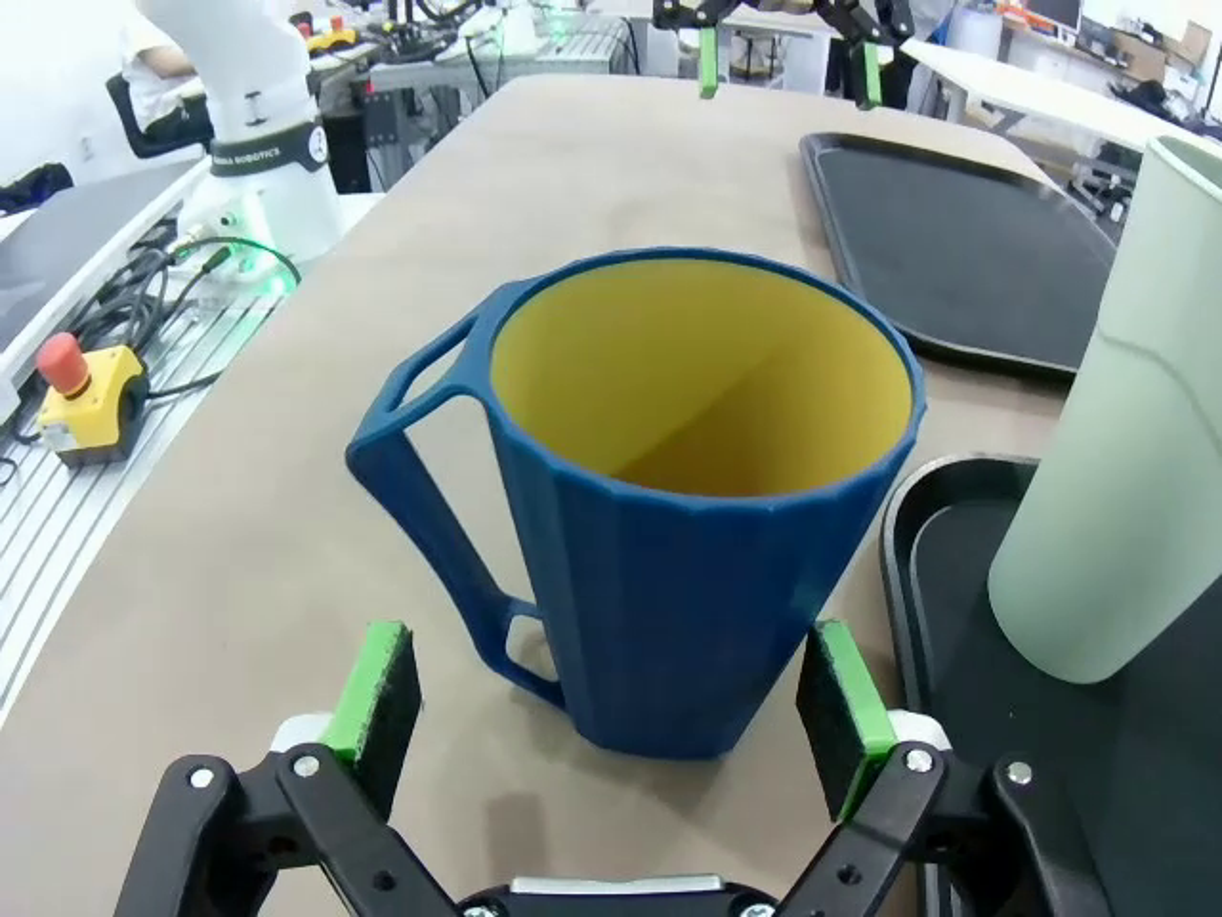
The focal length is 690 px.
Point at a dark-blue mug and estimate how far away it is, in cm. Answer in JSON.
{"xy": [669, 554], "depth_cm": 9.9}
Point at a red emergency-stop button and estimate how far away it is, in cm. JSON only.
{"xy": [71, 362], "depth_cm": 40.3}
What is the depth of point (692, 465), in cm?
17.9
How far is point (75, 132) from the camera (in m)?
1.974
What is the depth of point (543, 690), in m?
0.188
